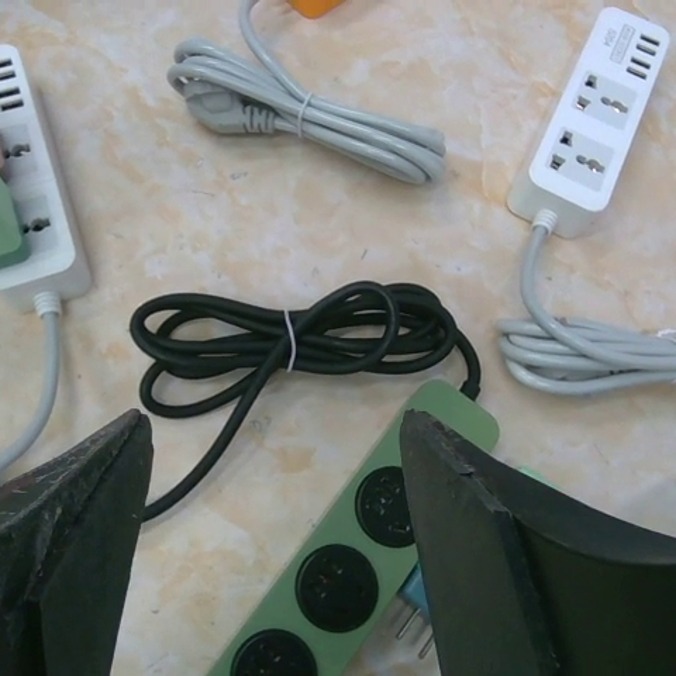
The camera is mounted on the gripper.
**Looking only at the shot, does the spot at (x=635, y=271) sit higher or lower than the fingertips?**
higher

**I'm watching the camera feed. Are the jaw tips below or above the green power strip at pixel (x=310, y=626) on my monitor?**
above

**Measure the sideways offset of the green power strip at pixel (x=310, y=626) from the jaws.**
0.010 m right

